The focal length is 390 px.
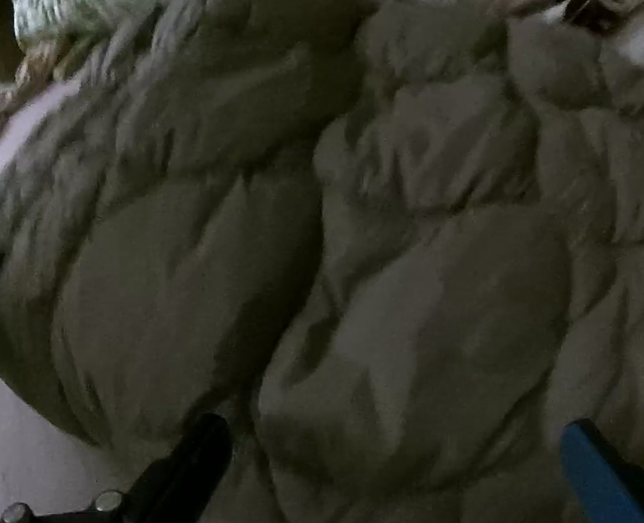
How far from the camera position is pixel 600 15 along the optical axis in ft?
0.736

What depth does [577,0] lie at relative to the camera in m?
0.227

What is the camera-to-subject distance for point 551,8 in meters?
0.242

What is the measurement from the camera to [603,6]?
0.217 metres
